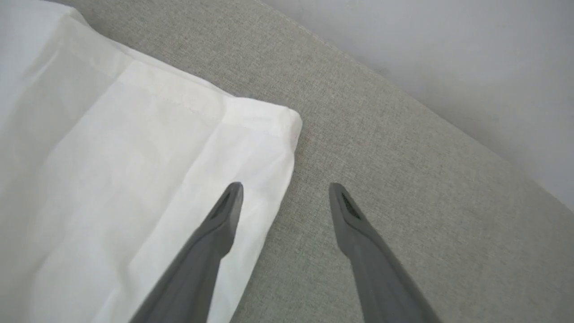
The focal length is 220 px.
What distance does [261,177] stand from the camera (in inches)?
5.72

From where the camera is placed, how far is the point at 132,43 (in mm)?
152

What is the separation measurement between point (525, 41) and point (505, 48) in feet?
0.051

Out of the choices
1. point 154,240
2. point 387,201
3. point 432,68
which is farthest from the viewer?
point 432,68

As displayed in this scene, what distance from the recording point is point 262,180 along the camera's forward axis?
14.5cm

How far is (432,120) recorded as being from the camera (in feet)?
0.617

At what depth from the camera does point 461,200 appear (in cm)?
17.6

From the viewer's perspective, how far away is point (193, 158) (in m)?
0.141

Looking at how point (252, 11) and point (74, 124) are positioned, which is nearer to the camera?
point (74, 124)

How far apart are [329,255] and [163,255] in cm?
10.3

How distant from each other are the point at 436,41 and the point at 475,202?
0.166 meters

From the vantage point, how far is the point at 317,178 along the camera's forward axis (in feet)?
0.510

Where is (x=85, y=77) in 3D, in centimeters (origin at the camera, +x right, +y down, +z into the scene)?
(-13.1, -5.5, 14.1)

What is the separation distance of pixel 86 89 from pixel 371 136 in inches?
7.92

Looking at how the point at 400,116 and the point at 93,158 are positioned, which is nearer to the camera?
the point at 93,158

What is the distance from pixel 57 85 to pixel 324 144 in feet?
0.601

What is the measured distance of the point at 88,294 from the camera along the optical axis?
12.0 cm

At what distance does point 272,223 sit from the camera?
0.144 metres

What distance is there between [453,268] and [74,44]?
1.042 ft

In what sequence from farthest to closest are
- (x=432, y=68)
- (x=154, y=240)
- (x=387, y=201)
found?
1. (x=432, y=68)
2. (x=387, y=201)
3. (x=154, y=240)

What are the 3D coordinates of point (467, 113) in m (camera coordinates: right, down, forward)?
(0.249, -0.064, 0.292)

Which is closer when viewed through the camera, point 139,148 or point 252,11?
point 139,148

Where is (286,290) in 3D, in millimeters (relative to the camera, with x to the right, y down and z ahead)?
(2, 82, 138)
